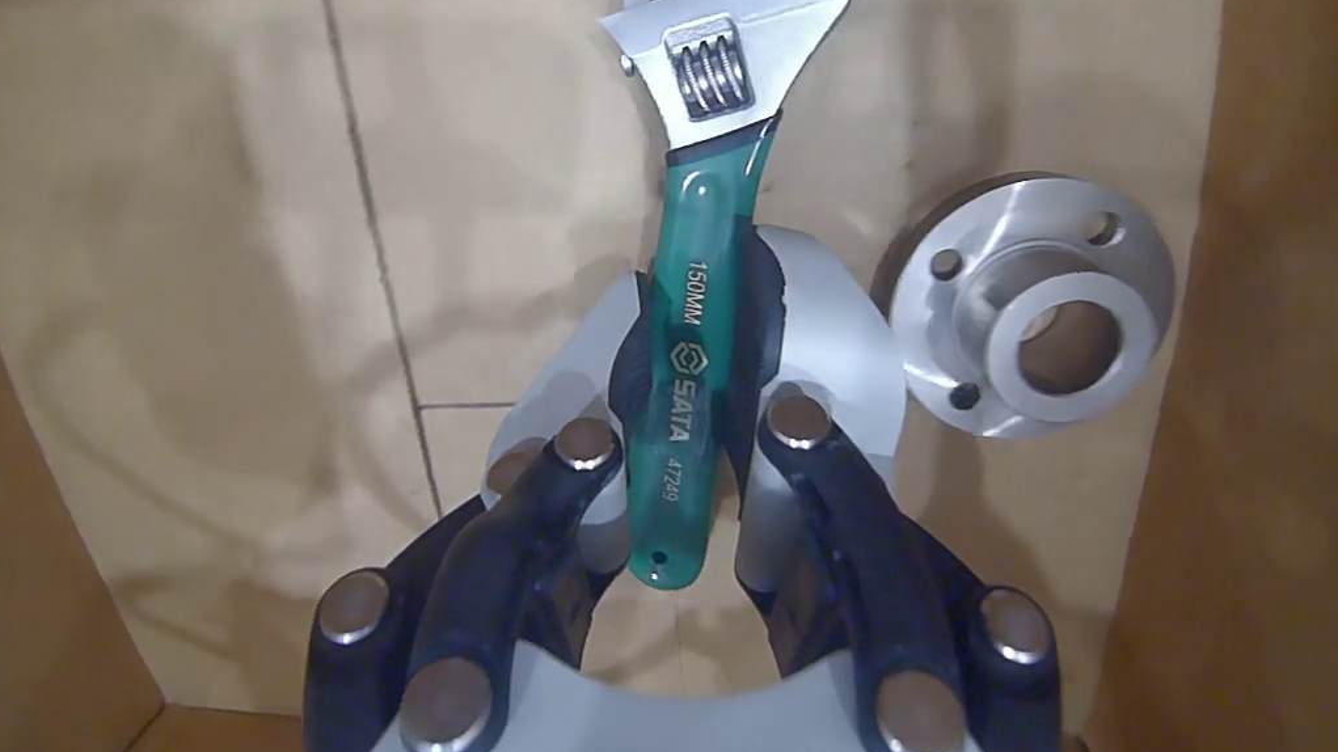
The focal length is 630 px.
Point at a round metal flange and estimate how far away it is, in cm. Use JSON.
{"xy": [996, 267], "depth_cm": 11.5}
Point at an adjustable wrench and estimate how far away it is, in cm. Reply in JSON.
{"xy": [724, 33], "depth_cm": 10.9}
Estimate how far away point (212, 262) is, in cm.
14.4
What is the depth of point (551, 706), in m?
0.060
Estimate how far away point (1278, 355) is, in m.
0.100
